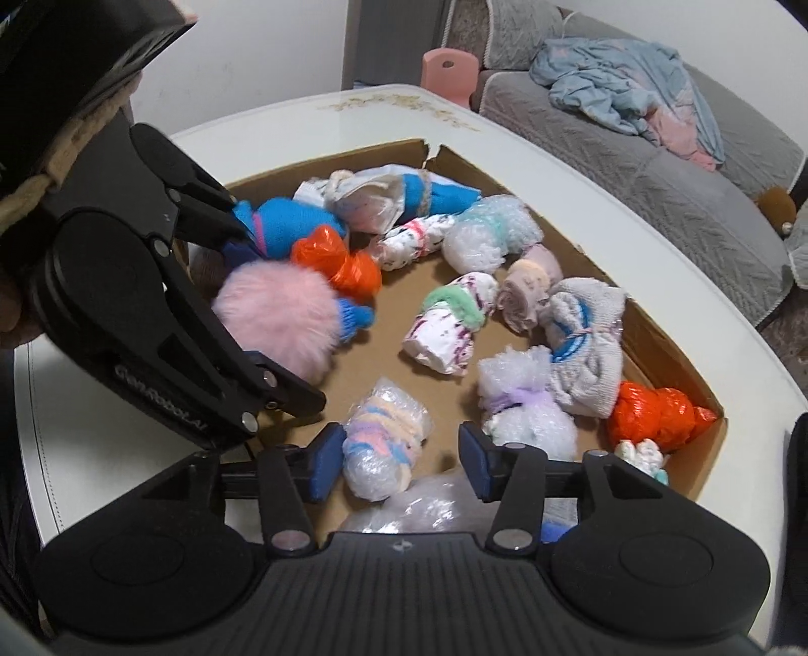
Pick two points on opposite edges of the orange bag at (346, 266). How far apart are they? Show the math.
Real span ≈ 5.2 cm
Opposite edges: (303, 238), (379, 289)
Span in pixels = √((379 − 303)² + (289 − 238)²) = 92 px
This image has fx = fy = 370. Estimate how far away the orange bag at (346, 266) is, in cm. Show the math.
Depth = focal length × real span / span in pixels = 370 × 5.2 / 92 = 20.9 cm
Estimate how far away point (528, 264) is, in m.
0.232
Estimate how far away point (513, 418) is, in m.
0.164
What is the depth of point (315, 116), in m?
0.421
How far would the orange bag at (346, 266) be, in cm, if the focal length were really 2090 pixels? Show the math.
Depth = focal length × real span / span in pixels = 2090 × 5.2 / 92 = 118.1 cm
